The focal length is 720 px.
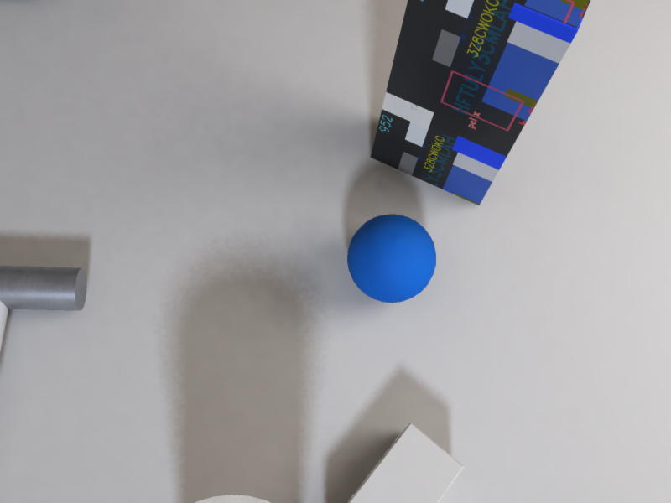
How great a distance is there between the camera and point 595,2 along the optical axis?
605 millimetres

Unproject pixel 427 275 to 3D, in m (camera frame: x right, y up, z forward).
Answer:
(0.057, -0.015, 0.445)

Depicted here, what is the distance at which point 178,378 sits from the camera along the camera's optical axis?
1.468 ft

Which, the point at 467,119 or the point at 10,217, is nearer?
the point at 467,119

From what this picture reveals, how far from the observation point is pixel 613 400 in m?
0.465

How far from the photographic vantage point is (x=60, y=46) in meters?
0.542

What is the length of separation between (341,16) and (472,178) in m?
0.185

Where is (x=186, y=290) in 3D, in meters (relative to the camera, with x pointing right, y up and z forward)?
(-0.097, -0.025, 0.471)

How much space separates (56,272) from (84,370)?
6.3 centimetres

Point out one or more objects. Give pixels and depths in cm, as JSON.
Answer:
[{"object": "ball", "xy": [392, 258], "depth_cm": 43.3}]

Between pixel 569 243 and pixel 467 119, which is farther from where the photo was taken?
pixel 569 243

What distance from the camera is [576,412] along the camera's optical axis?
459 mm

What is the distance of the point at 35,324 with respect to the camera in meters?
0.454

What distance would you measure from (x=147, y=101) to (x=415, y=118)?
0.202m

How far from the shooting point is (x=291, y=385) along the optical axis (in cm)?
45.1

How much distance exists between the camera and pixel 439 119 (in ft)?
1.484

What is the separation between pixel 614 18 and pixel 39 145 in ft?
1.525

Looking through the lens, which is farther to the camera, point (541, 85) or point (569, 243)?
point (569, 243)
